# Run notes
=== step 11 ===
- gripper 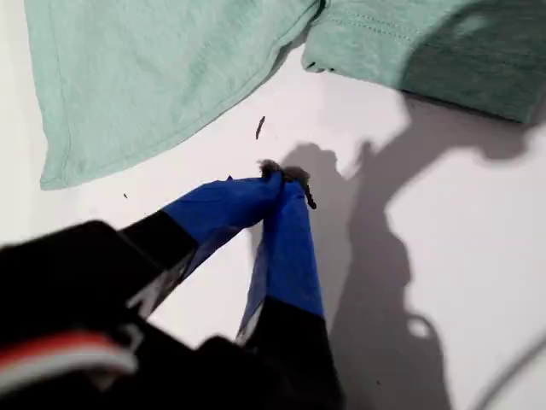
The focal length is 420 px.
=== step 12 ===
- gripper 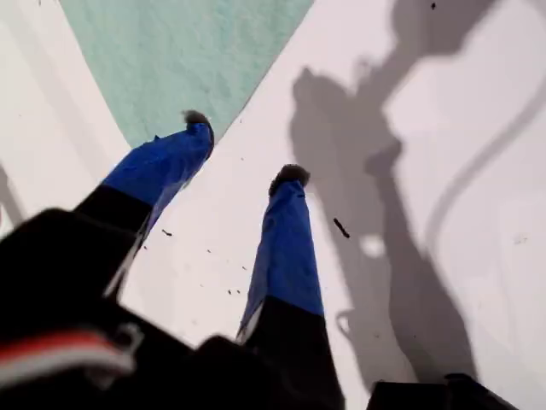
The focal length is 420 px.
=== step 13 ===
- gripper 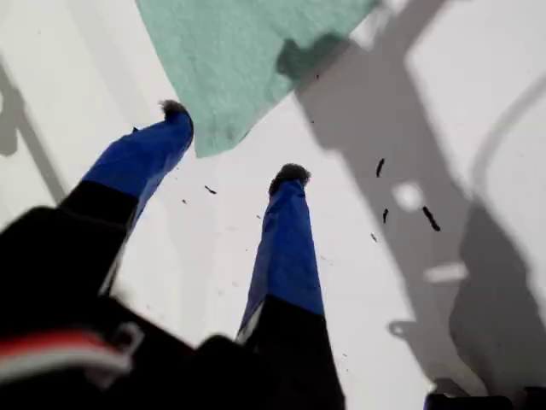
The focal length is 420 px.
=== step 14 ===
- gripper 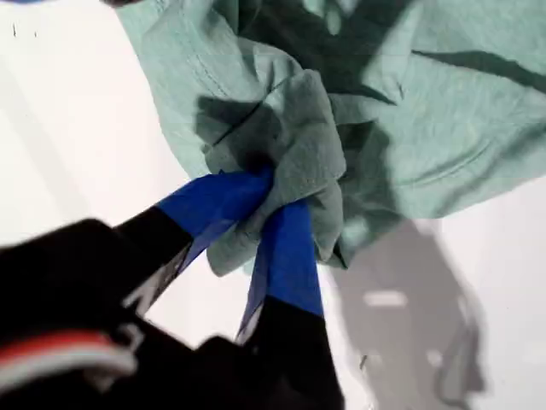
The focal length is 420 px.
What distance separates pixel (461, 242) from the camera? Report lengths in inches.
8.1 inches
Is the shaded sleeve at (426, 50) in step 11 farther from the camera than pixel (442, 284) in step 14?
no
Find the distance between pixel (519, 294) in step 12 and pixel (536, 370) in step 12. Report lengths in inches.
2.0 inches
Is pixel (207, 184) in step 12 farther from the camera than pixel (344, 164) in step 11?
yes
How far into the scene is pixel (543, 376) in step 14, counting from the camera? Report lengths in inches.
8.3 inches
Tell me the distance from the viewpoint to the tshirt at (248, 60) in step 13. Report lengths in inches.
10.5 inches
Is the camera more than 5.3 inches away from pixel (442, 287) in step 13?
yes
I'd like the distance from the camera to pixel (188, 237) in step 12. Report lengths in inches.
13.8 inches
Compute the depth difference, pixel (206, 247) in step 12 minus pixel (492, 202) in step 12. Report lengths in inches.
3.9 inches
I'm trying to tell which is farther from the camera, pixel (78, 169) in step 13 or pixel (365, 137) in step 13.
pixel (78, 169) in step 13
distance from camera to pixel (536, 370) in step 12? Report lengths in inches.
10.1 inches
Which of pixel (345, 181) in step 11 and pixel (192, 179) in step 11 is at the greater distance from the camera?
pixel (192, 179) in step 11
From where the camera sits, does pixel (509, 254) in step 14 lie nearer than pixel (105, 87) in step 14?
yes
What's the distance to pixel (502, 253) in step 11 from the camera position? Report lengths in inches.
6.5 inches
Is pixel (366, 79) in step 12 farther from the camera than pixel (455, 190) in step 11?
yes
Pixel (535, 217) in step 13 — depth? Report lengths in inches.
8.4 inches
